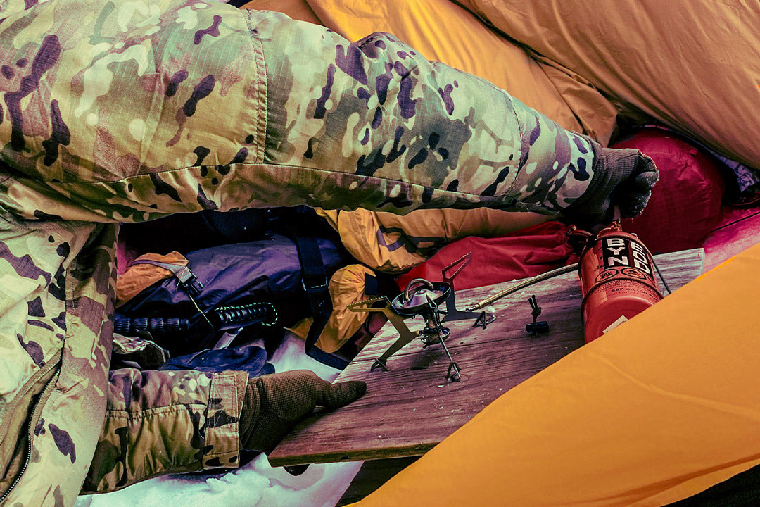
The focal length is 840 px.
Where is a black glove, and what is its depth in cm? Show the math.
Position in the image: (288, 404)
Edges: (239, 424), (361, 382)
Apparent span = √((361 − 239)² + (424 − 382)²) = 129 px
Actual span ≈ 17.3 cm
Distance from the camera = focal length × actual span ÷ apparent span = 840 × 17.3 ÷ 129 = 112.7 cm
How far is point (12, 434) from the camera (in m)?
0.870
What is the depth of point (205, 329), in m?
1.512
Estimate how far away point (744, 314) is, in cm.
77.6
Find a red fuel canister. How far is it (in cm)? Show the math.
Position in the image: (615, 281)
Edges: (597, 337), (625, 232)
Apparent span = √((625 − 597)² + (337 − 232)²) = 109 px
Actual span ≈ 12.7 cm
Distance from the camera = focal length × actual span ÷ apparent span = 840 × 12.7 ÷ 109 = 97.9 cm
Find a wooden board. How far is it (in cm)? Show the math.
Position in the image: (424, 385)
Edges: (272, 465), (701, 248)
Apparent span = √((701 − 272)² + (465 − 248)²) = 481 px
Actual span ≈ 61.5 cm
Distance from the camera = focal length × actual span ÷ apparent span = 840 × 61.5 ÷ 481 = 107.4 cm
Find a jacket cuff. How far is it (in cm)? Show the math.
Position in the image: (224, 420)
Edges: (217, 467), (229, 372)
Apparent span = √((229 − 217)² + (467 − 372)²) = 96 px
Actual span ≈ 12.9 cm
Distance from the camera = focal length × actual span ÷ apparent span = 840 × 12.9 ÷ 96 = 112.9 cm
